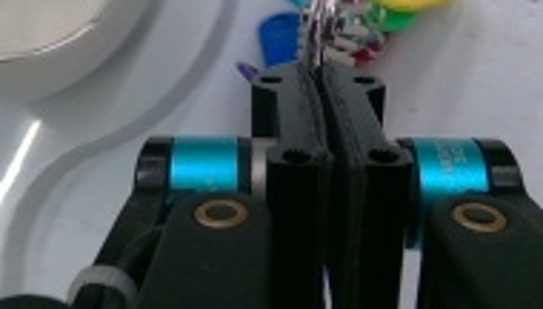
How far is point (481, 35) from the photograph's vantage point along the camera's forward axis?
0.24 m

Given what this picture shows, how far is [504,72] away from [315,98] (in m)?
0.15

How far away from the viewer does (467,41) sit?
0.804 feet

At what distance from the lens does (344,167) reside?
0.09 metres

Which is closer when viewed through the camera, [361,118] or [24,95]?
[361,118]

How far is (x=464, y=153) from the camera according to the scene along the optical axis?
88 millimetres

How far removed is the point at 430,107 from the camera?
24.5cm

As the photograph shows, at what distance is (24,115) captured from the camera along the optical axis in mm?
276

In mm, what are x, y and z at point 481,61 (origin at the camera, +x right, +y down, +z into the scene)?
(82, -37, 243)

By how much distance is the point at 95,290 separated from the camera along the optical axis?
0.211 feet

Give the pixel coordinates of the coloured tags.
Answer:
[361,12]

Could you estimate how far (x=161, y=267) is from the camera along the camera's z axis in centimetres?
6.4

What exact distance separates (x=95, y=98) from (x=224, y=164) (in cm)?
19.5

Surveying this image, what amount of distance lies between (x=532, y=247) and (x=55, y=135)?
238 millimetres

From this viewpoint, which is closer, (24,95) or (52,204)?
(24,95)

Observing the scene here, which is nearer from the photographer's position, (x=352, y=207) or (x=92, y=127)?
(x=352, y=207)

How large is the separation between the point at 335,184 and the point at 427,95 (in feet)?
0.56

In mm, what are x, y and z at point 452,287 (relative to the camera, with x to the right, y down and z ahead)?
(19, 14, 68)
